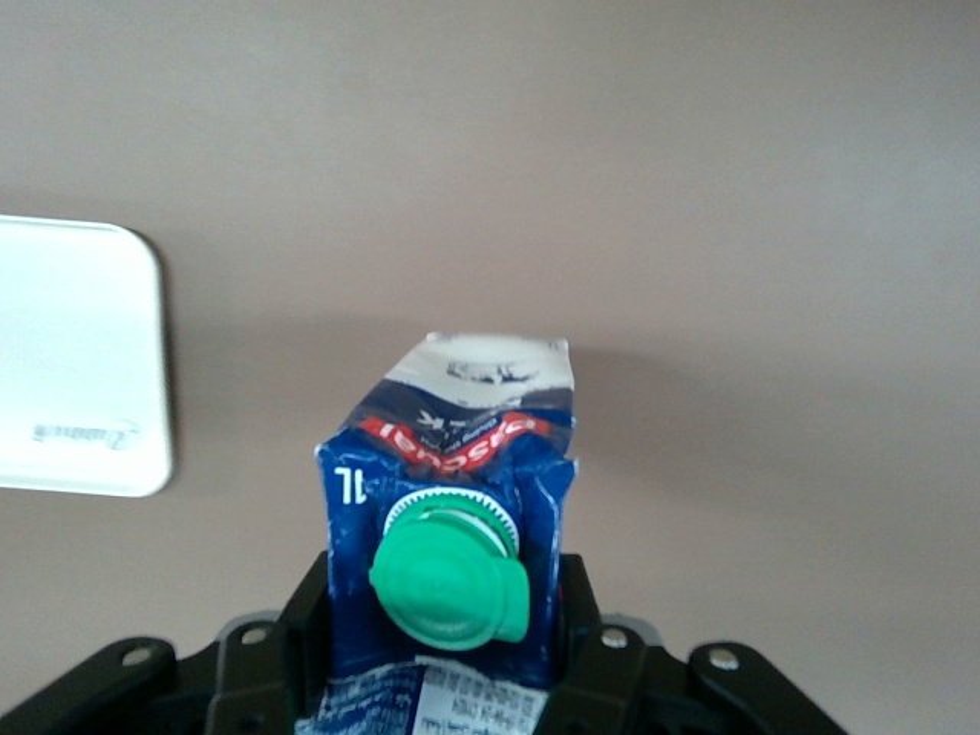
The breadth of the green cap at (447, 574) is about 1.2in.
